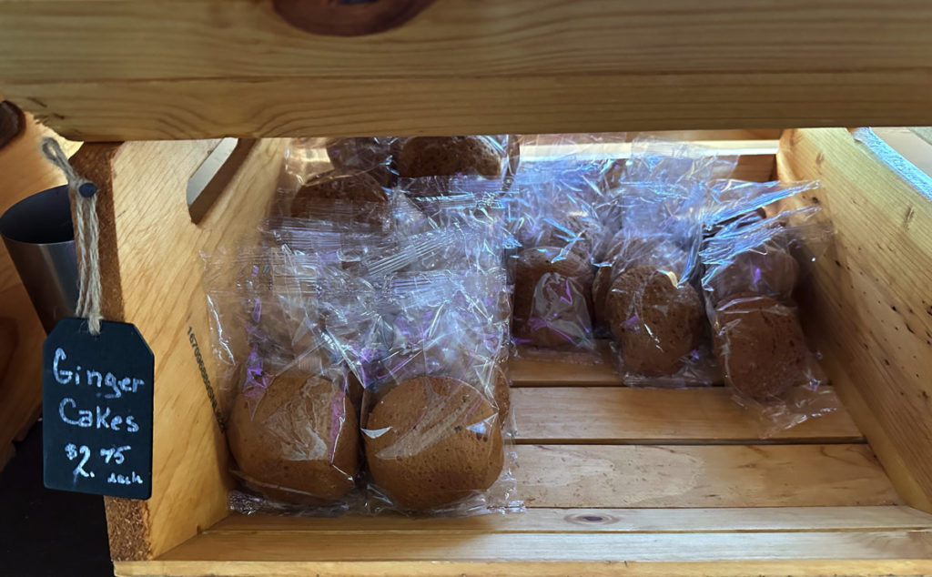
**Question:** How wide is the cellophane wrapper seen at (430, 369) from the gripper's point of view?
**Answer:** 0.094 m

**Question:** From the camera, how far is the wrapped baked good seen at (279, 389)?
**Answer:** 0.572 m

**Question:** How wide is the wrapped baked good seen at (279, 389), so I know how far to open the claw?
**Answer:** 0.081 m

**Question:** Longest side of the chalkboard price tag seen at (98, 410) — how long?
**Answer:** 0.087 m

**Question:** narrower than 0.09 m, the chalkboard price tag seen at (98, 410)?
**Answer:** yes

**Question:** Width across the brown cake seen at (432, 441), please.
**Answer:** 0.080 m

